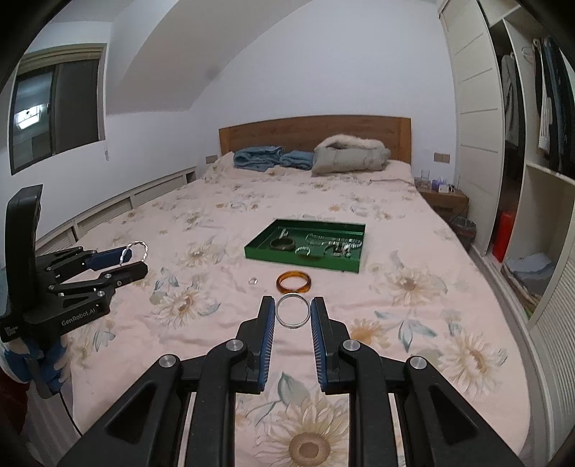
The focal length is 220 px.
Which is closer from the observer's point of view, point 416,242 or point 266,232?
point 416,242

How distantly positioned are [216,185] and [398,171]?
1.351m

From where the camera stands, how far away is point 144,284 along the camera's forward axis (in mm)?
490

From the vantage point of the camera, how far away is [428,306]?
35.9cm

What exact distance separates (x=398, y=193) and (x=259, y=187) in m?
0.839

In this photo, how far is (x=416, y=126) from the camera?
5.023 feet

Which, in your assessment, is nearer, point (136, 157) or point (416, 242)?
point (416, 242)

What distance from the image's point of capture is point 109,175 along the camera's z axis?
4.422 ft

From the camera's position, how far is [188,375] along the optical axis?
6.1 centimetres

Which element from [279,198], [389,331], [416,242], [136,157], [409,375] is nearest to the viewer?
[409,375]

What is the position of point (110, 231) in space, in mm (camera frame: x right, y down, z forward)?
(-985, -72, 893)

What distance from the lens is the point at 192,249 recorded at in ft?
2.159

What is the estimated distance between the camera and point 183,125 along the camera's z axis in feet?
6.754

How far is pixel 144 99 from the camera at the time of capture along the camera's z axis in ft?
4.598

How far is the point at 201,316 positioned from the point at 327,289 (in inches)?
10.39

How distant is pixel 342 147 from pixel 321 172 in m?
0.271

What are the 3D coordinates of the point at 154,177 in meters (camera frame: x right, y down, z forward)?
(-1.407, -0.684, 1.860)

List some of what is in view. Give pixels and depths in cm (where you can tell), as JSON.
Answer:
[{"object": "grey fur-trimmed jacket", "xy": [350, 153], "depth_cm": 140.5}, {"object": "plain silver bangle", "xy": [283, 321]}, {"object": "amber bangle", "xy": [293, 282]}, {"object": "small silver ring", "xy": [253, 281]}, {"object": "nightstand", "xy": [443, 200], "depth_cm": 140.7}, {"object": "green tray", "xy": [261, 255], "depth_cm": 57.1}]
